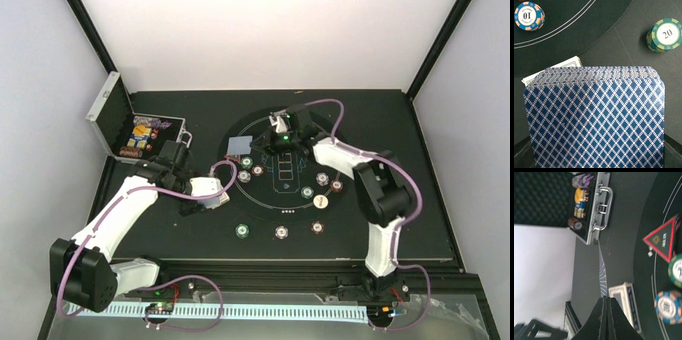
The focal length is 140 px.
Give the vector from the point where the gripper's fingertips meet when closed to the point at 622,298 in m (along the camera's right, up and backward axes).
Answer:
(0.042, -0.049, -0.172)

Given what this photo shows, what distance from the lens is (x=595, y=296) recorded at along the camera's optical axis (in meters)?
0.420

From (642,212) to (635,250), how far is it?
0.070 metres

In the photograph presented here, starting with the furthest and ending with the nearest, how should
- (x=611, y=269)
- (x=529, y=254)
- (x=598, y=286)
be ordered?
(x=529, y=254) > (x=598, y=286) > (x=611, y=269)

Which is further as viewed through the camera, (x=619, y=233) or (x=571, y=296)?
(x=571, y=296)

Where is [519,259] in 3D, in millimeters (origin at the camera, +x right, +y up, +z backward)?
(-322, -14, -570)

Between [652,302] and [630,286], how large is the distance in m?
0.052

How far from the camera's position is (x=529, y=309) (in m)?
0.645

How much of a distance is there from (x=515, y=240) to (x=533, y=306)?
1.035ft

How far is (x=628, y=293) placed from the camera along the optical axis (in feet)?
0.852

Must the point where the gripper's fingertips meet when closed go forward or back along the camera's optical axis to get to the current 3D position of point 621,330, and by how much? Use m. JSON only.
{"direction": "back", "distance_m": 0.043}

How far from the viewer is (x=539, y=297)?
0.652m

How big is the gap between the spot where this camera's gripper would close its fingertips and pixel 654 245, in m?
0.146

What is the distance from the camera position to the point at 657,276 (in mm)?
213

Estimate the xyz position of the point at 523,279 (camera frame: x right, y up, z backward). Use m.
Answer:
(-0.319, -0.100, -0.599)

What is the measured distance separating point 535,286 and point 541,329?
16.03 inches

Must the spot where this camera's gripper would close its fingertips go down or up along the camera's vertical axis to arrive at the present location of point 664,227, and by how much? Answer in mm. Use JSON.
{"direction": "up", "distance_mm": 74}

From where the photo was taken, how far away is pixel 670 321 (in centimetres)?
17.5

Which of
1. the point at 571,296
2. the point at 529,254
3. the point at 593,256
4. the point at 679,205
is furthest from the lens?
the point at 571,296

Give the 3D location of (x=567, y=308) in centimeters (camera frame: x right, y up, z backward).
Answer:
(-15.5, -26.5, -69.2)

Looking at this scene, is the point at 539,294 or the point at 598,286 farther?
the point at 539,294

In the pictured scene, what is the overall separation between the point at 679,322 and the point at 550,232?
555mm

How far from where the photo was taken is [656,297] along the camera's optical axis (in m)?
0.195

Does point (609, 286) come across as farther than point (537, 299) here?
No

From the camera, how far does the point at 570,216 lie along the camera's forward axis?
53.4 cm

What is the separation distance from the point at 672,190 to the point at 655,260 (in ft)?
0.350

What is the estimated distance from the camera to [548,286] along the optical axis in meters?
0.657
